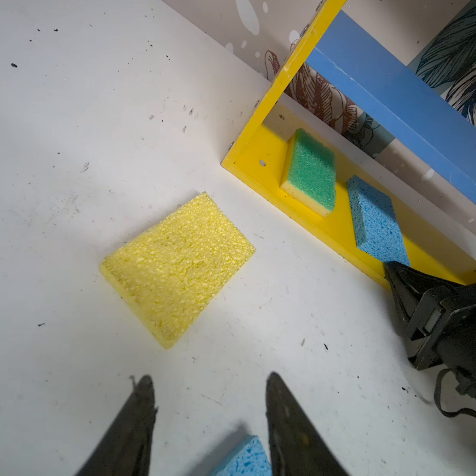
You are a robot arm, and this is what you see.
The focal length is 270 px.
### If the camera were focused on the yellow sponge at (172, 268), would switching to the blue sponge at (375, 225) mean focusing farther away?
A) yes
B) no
A)

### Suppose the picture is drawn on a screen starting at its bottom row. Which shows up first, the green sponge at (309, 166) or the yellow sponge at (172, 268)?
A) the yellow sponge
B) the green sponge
A)

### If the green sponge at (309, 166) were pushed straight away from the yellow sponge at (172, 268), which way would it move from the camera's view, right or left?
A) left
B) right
B)

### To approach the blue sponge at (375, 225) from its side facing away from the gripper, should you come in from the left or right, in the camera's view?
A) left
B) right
B)

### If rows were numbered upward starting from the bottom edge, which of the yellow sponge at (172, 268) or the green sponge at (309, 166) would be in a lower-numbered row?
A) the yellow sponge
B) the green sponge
A)

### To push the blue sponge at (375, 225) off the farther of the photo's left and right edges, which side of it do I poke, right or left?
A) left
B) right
B)

